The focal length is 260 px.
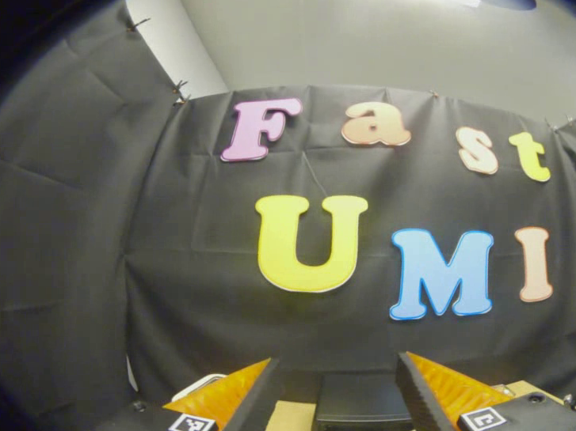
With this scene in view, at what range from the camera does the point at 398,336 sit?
593mm

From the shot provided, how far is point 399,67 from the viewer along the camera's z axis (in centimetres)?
176.0

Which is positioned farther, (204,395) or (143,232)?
(143,232)

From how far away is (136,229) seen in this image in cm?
83.1

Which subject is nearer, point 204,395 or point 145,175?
point 204,395

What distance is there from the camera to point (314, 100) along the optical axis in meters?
0.986

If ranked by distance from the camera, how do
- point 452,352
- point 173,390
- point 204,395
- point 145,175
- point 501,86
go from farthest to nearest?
point 501,86, point 145,175, point 173,390, point 452,352, point 204,395

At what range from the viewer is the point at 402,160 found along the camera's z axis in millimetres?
805

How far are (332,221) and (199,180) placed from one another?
51.2 cm

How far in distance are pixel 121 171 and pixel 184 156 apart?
26.8cm

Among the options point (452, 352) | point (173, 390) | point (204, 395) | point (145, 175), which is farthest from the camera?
point (145, 175)

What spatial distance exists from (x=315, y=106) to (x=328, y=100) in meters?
0.066

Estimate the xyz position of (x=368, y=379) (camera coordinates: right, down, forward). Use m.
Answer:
(0.180, 0.447, 0.464)

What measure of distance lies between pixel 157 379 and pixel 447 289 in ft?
3.536

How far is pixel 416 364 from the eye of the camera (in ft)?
0.341

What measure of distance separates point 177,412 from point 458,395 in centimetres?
12.0

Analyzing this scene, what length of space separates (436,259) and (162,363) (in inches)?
39.62

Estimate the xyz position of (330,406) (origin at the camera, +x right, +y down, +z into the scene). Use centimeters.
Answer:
(6.6, 42.3, 35.9)

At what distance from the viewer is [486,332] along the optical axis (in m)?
0.521

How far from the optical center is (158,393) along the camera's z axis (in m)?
0.640

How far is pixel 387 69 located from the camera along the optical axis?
1822mm

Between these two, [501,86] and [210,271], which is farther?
[501,86]

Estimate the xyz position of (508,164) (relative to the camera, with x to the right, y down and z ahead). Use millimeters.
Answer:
(870, -285, 727)
